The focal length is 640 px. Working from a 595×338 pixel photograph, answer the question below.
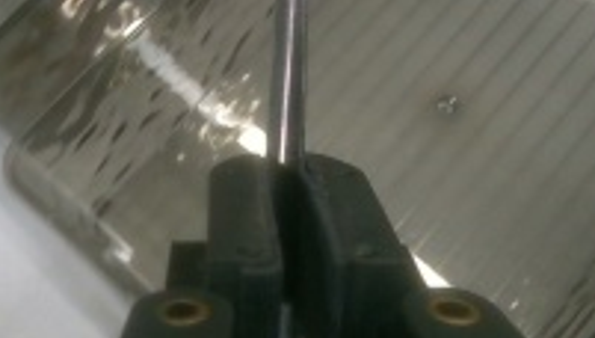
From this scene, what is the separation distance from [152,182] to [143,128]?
26 millimetres

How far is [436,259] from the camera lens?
240 millimetres

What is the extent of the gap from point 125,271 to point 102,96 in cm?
7.7

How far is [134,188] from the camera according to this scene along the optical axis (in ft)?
0.81

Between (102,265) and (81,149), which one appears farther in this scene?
(102,265)

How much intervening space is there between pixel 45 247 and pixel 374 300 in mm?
195

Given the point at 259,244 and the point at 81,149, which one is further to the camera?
the point at 81,149

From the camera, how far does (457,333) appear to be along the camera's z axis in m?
0.07

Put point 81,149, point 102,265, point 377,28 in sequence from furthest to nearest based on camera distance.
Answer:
point 377,28, point 102,265, point 81,149

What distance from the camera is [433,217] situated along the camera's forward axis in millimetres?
245

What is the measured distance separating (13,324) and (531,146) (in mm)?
207

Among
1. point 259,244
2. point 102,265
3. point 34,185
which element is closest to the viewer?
point 259,244

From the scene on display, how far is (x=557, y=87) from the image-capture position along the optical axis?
0.862ft

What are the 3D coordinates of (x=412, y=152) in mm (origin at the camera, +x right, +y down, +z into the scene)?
(43, -6, 253)

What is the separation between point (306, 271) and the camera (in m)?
0.09

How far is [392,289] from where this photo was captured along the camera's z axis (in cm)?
7.8

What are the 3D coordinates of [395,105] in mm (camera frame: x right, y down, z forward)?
(37, -25, 259)

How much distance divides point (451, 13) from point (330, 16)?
4.9cm

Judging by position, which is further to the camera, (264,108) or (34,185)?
(264,108)

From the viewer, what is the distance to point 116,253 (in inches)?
9.45

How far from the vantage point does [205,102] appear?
0.26 meters

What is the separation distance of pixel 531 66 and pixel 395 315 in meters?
0.21

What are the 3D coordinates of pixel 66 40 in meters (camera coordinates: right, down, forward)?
(-0.079, -0.044, 0.210)
